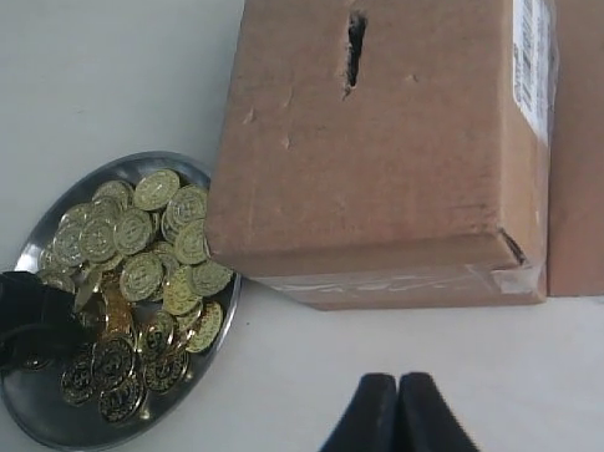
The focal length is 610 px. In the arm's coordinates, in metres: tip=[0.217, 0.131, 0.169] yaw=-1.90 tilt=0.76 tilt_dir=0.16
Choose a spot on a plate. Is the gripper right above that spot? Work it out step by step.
Plate: at (62, 427)
Going straight down, the gripper lands at: (553, 428)
Offset right in the picture ≈ -0.306 m
Offset up in the picture ≈ -0.002 m
Picture right, in the arm's axes = (cos(yaw), sin(yaw)) = (cos(-1.90), sin(-1.90)) = (-0.323, -0.946)
Picture up, in the arm's axes = (-sin(yaw), cos(yaw)) = (0.946, -0.323)
Move = offset right × picture right + offset up × picture up = -0.306 × (-0.323, -0.946) + (-0.002) × (0.946, -0.323) = (0.097, 0.290) m
New position = tip + move = (0.217, 0.131) + (0.097, 0.290) = (0.314, 0.421) m
Length of the move = √(0.097² + 0.290²) = 0.306 m
Lined up (within 0.02 m)? 0.306 ≥ 0.02, so no
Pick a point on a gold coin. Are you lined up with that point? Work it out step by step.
Gold coin: at (153, 192)
Going straight down, the gripper lands at: (553, 428)
Offset right in the picture ≈ -0.265 m
Offset up in the picture ≈ 0.157 m
Picture right, in the arm's axes = (cos(yaw), sin(yaw)) = (cos(-1.90), sin(-1.90)) = (-0.323, -0.946)
Picture up, in the arm's axes = (-sin(yaw), cos(yaw)) = (0.946, -0.323)
Move = offset right × picture right + offset up × picture up = -0.265 × (-0.323, -0.946) + 0.157 × (0.946, -0.323) = (0.234, 0.200) m
New position = tip + move = (0.217, 0.131) + (0.234, 0.200) = (0.451, 0.331) m
Length of the move = √(0.234² + 0.200²) = 0.308 m
Lined up (within 0.02 m)? 0.308 ≥ 0.02, so no
